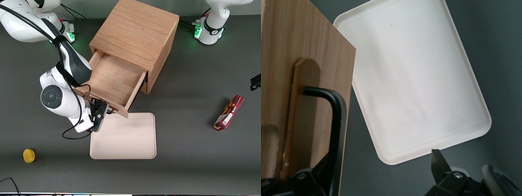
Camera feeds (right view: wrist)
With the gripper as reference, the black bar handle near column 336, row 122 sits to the left.
